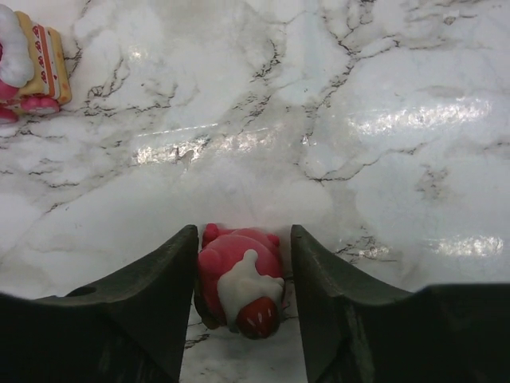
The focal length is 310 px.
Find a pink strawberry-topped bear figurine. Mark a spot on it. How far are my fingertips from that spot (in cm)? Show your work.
Where the fingertips would meet: pixel (244, 234), depth: about 14.9 cm
Pink strawberry-topped bear figurine: pixel (240, 286), depth: about 11.7 cm
Forward = object depth - fingertip depth = 11.7 - 14.9 = -3.2 cm
Right of the fingertips: about 0.0 cm
Down from the fingertips: about 1.5 cm
Distance = sqrt(forward^2 + right^2 + down^2) = sqrt((-3.2)^2 + 0.0^2 + 1.5^2) = 3.5 cm
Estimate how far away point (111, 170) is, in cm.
16.3
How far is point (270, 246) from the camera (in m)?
0.137
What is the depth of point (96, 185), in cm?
16.5
